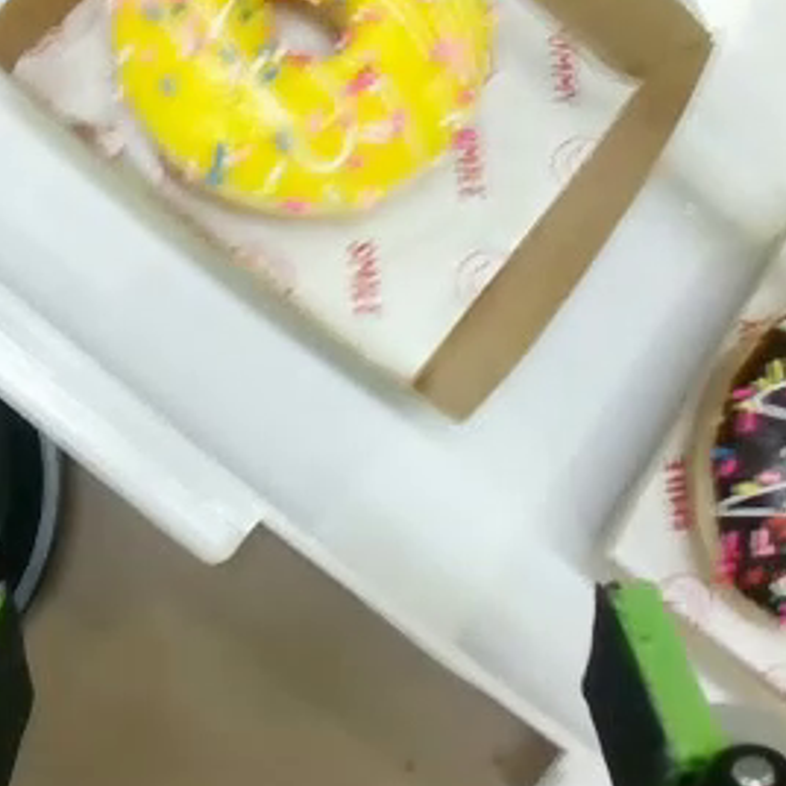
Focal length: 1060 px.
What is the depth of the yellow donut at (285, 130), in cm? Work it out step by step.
Actual size ~ 9.0 cm
Opposite edges: (112, 30), (488, 30)
Apparent size = 488 - 112 = 376 px
Depth = focal length * actual size / apparent size = 1060 * 9.0 / 376 = 25.4 cm
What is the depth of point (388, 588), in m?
0.248
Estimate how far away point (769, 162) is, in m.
0.291
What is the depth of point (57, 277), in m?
0.252
